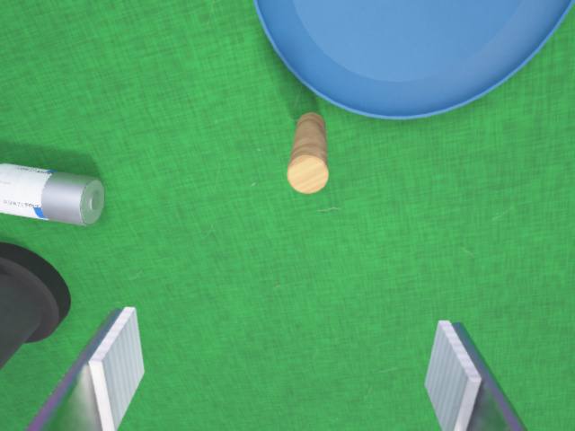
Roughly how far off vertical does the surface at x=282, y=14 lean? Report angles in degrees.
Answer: 59
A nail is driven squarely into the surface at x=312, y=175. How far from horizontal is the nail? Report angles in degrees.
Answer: 90
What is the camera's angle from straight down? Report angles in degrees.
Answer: 28
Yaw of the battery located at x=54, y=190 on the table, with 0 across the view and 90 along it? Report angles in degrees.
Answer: 8
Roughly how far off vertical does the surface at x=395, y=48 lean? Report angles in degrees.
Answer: 90
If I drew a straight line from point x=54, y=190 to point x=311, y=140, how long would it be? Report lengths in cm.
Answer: 17
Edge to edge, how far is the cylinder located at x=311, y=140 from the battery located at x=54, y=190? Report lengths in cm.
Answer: 14
